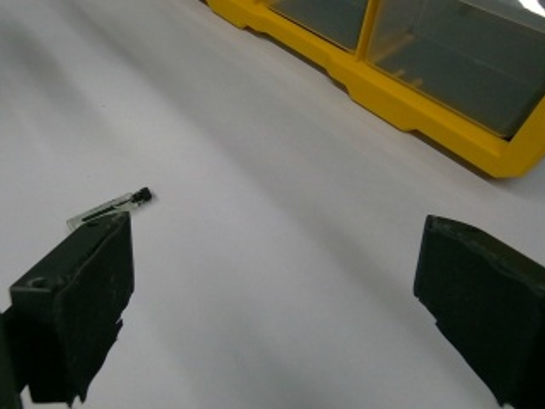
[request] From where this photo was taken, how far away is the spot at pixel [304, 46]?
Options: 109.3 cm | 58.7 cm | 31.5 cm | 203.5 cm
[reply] 31.5 cm
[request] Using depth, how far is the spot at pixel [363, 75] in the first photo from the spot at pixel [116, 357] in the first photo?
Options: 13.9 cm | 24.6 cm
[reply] 24.6 cm
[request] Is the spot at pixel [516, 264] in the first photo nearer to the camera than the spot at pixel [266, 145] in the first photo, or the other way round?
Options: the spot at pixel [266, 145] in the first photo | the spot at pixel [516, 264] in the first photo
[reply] the spot at pixel [516, 264] in the first photo
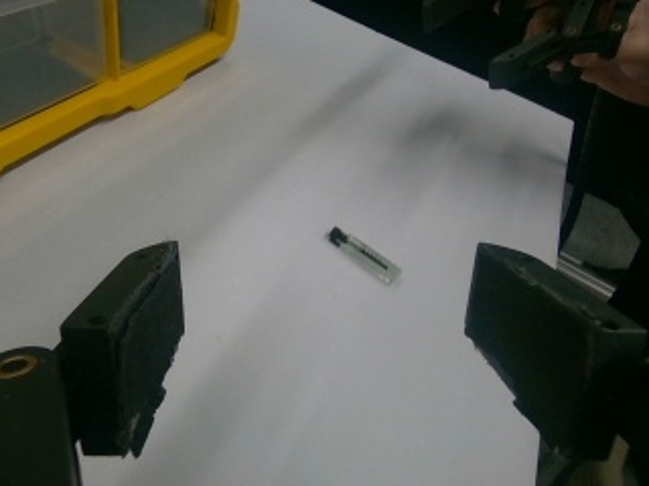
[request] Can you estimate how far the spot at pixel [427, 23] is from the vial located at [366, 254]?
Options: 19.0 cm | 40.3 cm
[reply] 19.0 cm
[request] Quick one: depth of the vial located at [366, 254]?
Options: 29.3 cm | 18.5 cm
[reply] 29.3 cm
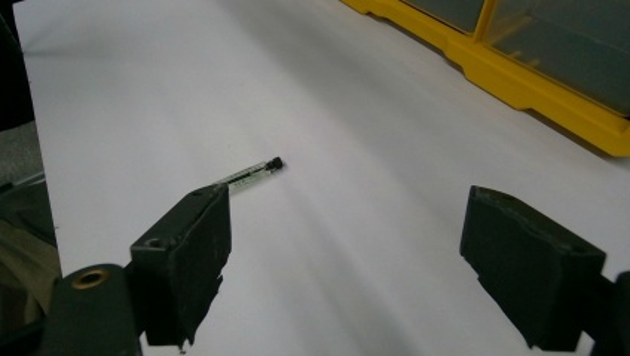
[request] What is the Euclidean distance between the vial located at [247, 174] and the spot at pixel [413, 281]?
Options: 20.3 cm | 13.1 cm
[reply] 13.1 cm
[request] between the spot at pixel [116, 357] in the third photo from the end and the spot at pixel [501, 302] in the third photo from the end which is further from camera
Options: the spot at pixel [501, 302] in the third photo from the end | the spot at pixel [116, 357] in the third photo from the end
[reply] the spot at pixel [116, 357] in the third photo from the end
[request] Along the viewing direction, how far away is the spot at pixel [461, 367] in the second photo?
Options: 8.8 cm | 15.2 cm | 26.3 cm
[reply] 26.3 cm
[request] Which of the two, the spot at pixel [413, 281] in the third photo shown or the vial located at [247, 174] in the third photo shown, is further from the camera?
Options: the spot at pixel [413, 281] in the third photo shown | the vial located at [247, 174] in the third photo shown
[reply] the vial located at [247, 174] in the third photo shown
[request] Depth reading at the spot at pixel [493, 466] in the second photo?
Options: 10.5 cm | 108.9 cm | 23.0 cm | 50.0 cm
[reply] 23.0 cm
